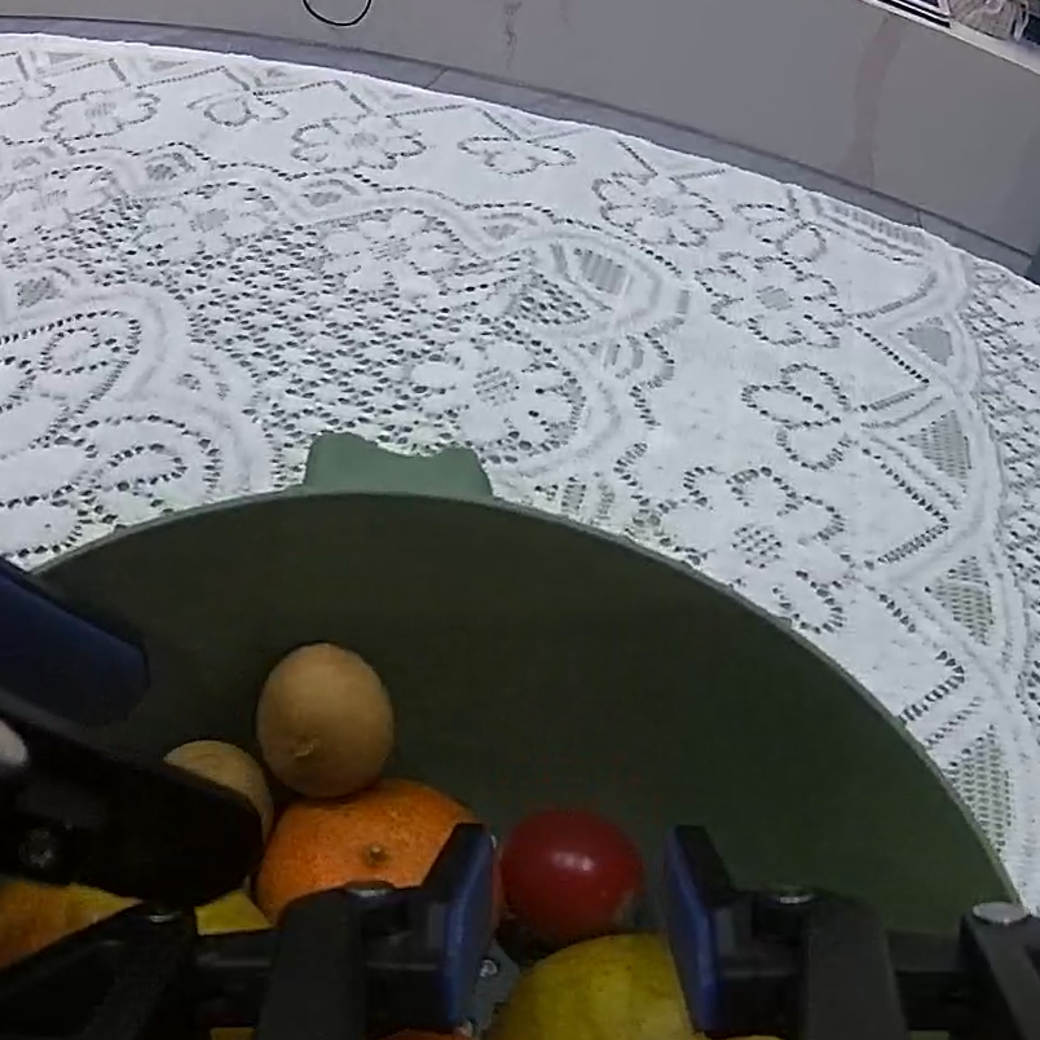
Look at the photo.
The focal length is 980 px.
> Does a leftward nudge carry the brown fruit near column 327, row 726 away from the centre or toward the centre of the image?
Away from the centre
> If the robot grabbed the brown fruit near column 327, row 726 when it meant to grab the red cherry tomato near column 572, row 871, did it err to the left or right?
Left
